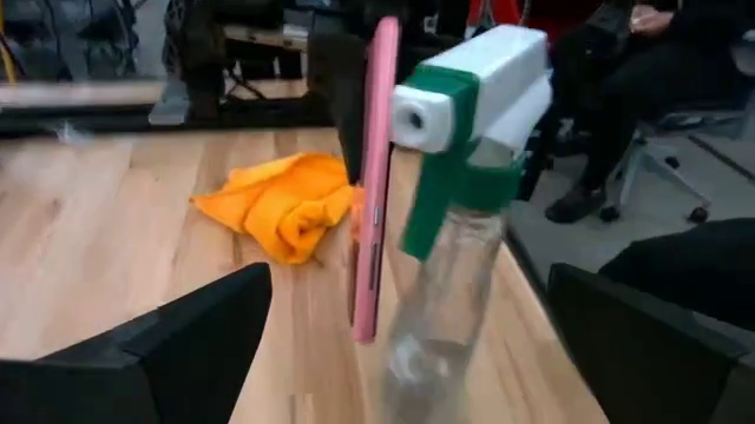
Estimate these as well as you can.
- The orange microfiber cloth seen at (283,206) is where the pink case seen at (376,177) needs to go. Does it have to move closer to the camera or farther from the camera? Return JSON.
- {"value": "farther"}
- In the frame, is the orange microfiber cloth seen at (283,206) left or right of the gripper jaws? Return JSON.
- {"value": "left"}
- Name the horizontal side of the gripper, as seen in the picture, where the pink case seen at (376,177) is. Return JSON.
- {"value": "left"}
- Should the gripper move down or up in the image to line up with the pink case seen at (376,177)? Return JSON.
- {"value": "up"}
